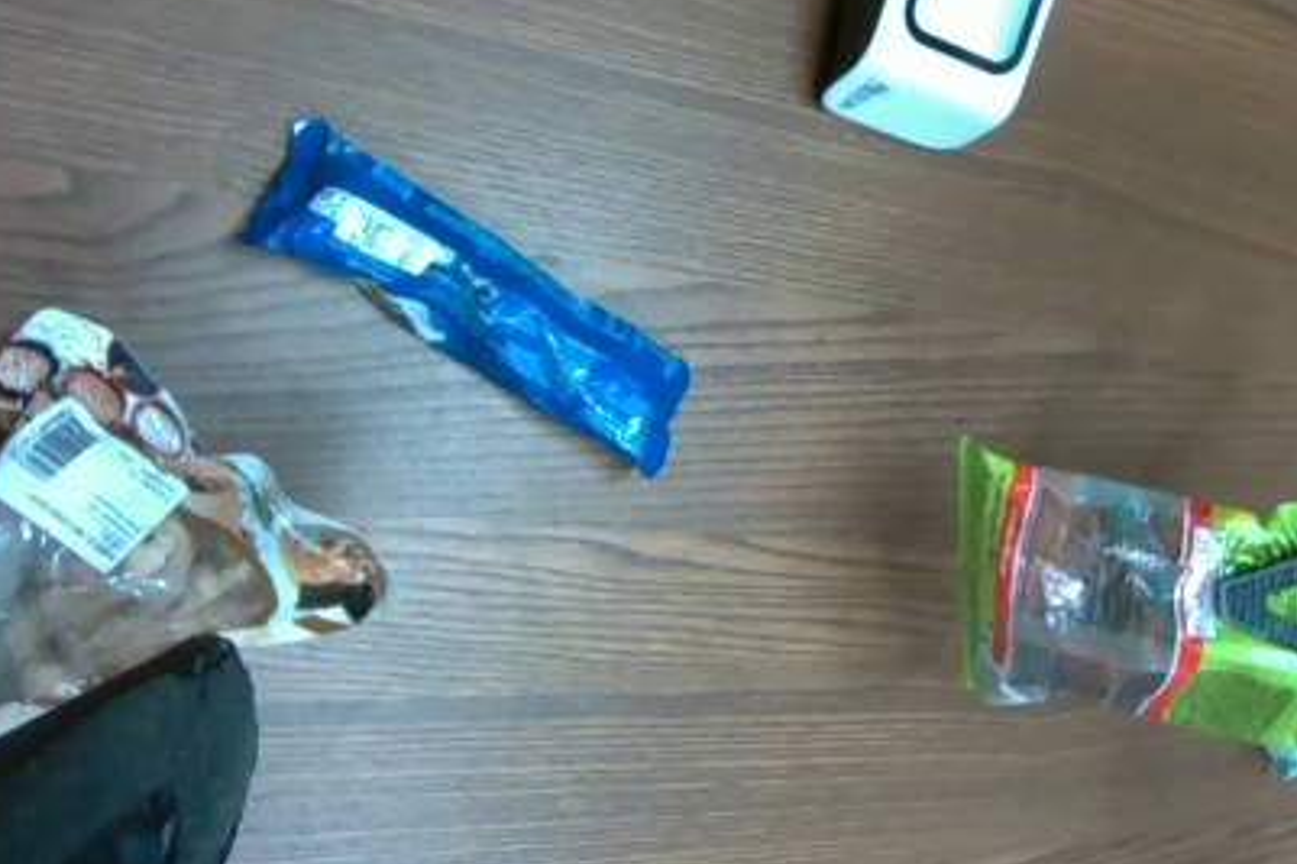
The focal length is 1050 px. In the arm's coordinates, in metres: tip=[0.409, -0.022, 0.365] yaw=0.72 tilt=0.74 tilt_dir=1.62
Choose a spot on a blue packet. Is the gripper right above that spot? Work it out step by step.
Blue packet: pixel (344, 215)
Spot straight below the gripper: (319, 488)
Error right in the image ≈ 0.000 m
Error up in the image ≈ 0.105 m
Image right, in the arm's axes = (cos(yaw), sin(yaw)) = (cos(0.72), sin(0.72)) = (0.752, 0.659)
Image up, in the arm's axes = (-sin(yaw), cos(yaw)) = (-0.659, 0.752)
Move = error right × image right + error up × image up = 0.000 × (0.752, 0.659) + 0.105 × (-0.659, 0.752) = (-0.069, 0.079) m
New position = tip + move = (0.409, -0.022) + (-0.069, 0.079) = (0.340, 0.057) m
Distance to move = √((-0.069)² + 0.079²) = 0.105 m
Lined up (within 0.02 m)? 0.105 ≥ 0.02, so no
